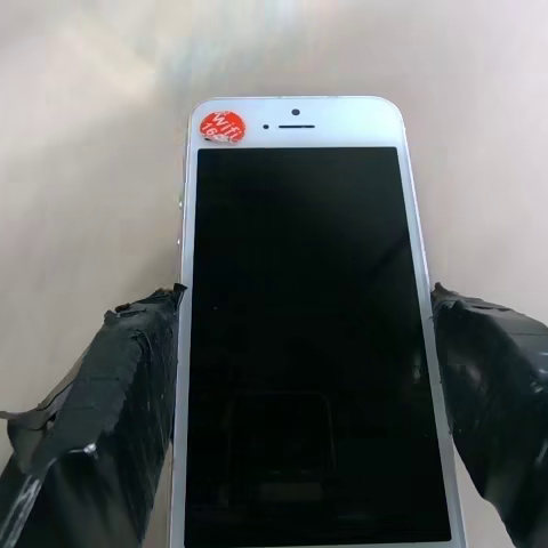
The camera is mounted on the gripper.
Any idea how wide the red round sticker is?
Side to side, the width of the red round sticker is about 13mm.
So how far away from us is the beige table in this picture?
The beige table appears at a camera distance of 136mm.
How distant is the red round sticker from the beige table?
The distance from the beige table to the red round sticker is 63mm.
